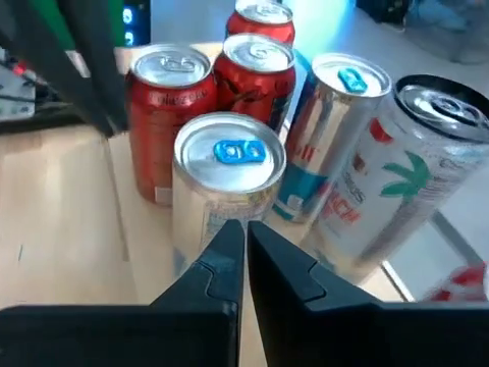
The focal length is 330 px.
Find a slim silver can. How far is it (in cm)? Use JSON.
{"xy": [347, 85], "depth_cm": 20.4}
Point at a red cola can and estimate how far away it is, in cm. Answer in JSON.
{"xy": [255, 61], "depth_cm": 23.2}
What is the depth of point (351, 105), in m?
0.200
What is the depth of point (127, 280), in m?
0.289
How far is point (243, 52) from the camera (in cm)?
23.9
